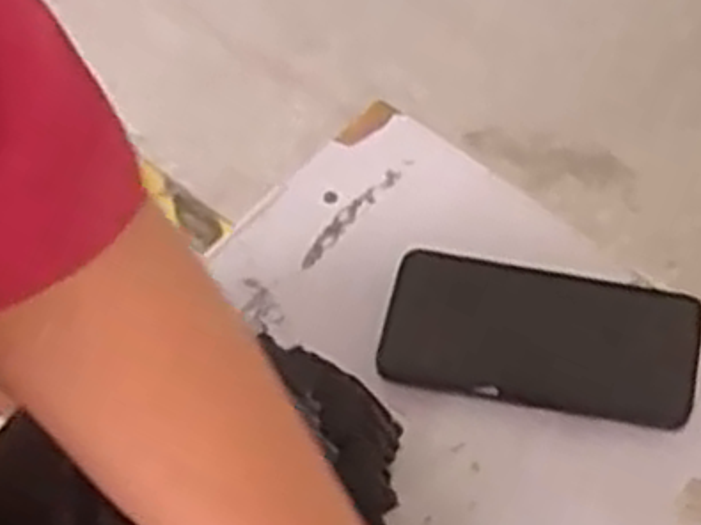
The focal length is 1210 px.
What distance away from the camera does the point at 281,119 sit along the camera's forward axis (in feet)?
5.777

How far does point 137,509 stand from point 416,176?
12.85 inches

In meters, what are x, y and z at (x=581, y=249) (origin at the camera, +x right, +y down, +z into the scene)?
(0.127, -0.008, 0.655)

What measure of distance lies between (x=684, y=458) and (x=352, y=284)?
204mm

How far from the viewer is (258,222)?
2.303ft

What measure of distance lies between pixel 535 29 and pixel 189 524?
1.482 m

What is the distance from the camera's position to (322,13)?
1.814 m

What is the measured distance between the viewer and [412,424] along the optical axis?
61.5 centimetres

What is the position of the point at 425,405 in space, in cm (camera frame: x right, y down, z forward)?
(3.9, 7.4, 62.1)

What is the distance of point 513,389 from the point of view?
625mm

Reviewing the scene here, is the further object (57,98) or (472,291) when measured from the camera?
(472,291)

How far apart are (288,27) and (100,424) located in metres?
1.440

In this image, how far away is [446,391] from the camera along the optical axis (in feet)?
2.053

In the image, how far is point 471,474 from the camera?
0.605m

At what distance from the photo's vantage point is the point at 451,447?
1.999 feet

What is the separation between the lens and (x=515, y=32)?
180.1cm

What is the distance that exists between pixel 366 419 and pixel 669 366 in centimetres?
16.3

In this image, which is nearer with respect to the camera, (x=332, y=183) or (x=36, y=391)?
(x=36, y=391)

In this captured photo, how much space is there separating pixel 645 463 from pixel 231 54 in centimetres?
129.6

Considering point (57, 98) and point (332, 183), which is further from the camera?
point (332, 183)

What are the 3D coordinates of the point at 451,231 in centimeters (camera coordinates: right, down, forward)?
(5.7, -1.7, 67.4)

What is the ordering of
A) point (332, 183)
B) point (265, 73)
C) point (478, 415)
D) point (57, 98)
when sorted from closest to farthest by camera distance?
point (57, 98)
point (478, 415)
point (332, 183)
point (265, 73)

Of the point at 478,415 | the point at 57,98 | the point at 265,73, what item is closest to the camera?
the point at 57,98
